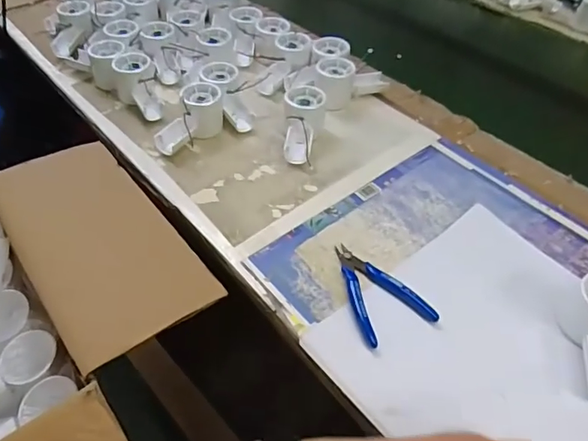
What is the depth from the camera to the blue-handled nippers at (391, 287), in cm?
48.7
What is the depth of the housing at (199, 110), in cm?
65.8
